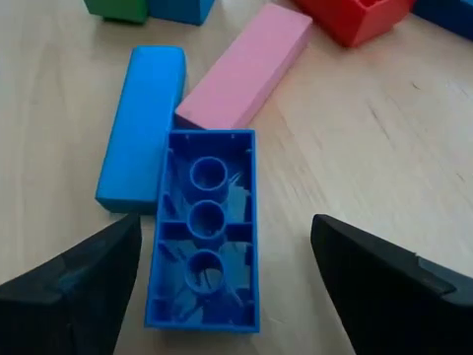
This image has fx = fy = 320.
Prompt: Tap the pink bar @ (244, 68) on its right side, camera view. Does the pink bar @ (244, 68) end up closer or farther, relative to the light blue bar @ (140, 124)?
Response: Closer.

Prompt: A scan reads the image's pixels row by row starting from the top. Which does it reach first, the pink bar @ (244, 68) or the dark blue brick @ (205, 242)?
Response: The pink bar.

Prompt: If the pink bar @ (244, 68) is struck on the side facing away from the light blue bar @ (140, 124), which way does it get knocked from the camera's view, left or right?
Response: Left.

